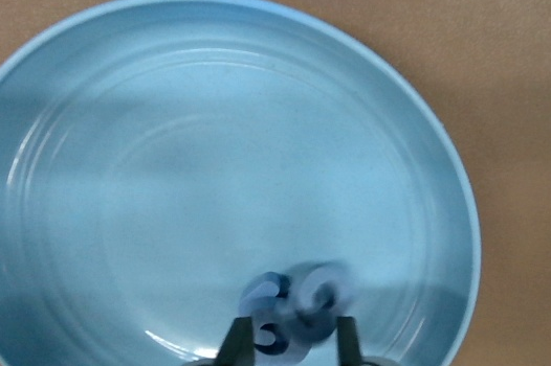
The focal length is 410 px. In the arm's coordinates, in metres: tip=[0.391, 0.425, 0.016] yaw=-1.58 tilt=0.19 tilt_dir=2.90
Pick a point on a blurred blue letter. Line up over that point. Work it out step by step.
Blurred blue letter: at (298, 309)
Spot straight below the gripper: (294, 337)
Gap right in the image ~ 0.001 m
Gap up in the image ~ 0.009 m
Image right, in the arm's axes = (cos(yaw), sin(yaw)) = (cos(-1.58), sin(-1.58)) = (-0.009, -1.000)
Image up, in the arm's axes = (-sin(yaw), cos(yaw)) = (1.000, -0.009)
Move = gap right * image right + gap up * image up = 0.001 * (-0.009, -1.000) + 0.009 * (1.000, -0.009) = (0.009, -0.001) m
Target = tip + move = (0.391, 0.425) + (0.009, -0.001) = (0.400, 0.424) m
Distance to move = sqrt(0.009**2 + (-0.001)**2) = 0.009 m
Lined up to begin with (within 0.02 m)? 0.009 < 0.02, so yes
